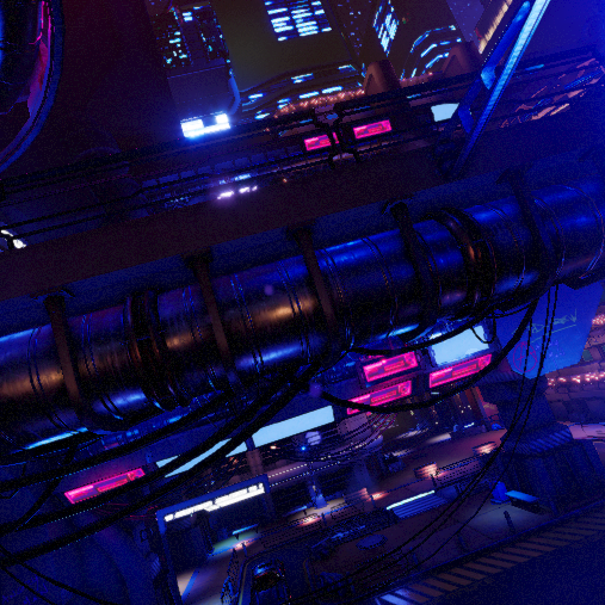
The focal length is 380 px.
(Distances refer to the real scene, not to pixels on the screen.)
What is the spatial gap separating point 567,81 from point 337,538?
41486 millimetres

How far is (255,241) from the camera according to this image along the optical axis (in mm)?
5556

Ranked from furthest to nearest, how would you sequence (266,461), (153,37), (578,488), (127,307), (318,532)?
1. (153,37)
2. (266,461)
3. (318,532)
4. (578,488)
5. (127,307)

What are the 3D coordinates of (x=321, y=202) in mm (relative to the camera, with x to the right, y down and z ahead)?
(259, -1404, 5569)

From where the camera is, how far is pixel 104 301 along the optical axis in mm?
5911

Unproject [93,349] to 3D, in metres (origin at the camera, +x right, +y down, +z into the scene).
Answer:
(-2.80, 0.63, 4.98)

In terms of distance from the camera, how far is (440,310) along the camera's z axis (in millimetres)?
6086

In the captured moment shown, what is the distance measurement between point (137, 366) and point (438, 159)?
5252mm

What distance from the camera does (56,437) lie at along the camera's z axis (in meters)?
5.26

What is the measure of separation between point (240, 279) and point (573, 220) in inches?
207

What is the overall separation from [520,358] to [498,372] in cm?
168

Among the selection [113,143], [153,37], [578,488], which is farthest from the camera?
[153,37]

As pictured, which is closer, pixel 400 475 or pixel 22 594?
pixel 22 594

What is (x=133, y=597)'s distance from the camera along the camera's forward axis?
17.9m

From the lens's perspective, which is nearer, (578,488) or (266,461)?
(578,488)

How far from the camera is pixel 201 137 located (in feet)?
19.5

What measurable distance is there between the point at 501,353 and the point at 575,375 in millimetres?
37286

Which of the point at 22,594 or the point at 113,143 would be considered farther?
the point at 113,143

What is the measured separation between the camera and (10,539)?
16.4 m

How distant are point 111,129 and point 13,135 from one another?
30.1 meters

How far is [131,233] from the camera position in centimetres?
517

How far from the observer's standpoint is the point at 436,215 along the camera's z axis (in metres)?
6.40

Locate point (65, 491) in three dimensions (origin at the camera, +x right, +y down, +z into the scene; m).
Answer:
(-11.73, 9.30, 17.71)
